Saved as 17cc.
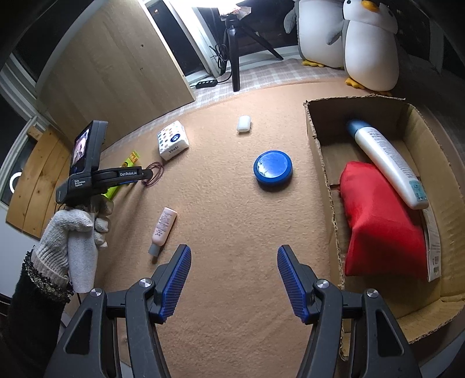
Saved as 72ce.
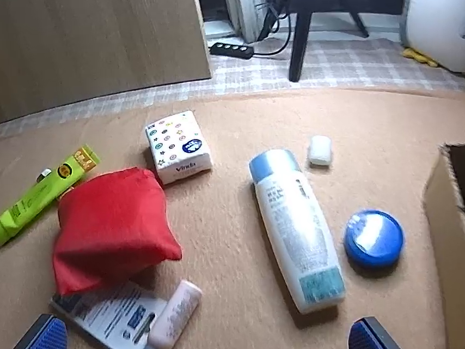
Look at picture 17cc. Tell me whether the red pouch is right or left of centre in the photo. right
